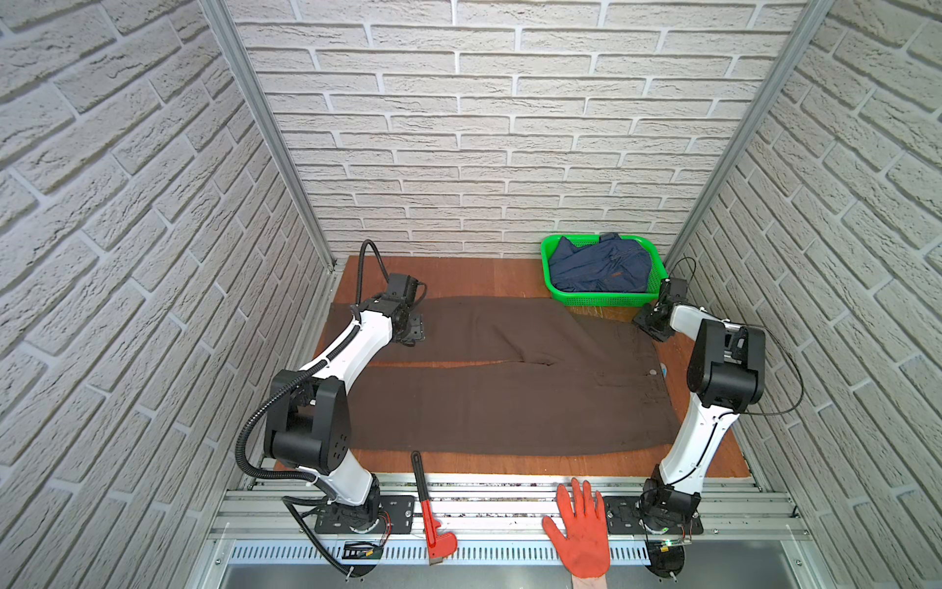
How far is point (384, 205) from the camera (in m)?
1.11
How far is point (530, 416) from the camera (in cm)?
89.7
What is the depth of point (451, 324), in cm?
106.5
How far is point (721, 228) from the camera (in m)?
1.02
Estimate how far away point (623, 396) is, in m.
0.92
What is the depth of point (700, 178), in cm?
104.6
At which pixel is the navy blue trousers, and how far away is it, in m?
(613, 264), 1.147 m
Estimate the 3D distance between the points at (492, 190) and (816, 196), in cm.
75.0
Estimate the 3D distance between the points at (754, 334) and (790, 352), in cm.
30.7
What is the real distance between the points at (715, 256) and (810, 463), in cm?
56.4
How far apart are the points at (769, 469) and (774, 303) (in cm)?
39.7
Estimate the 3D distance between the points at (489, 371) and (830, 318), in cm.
74.2
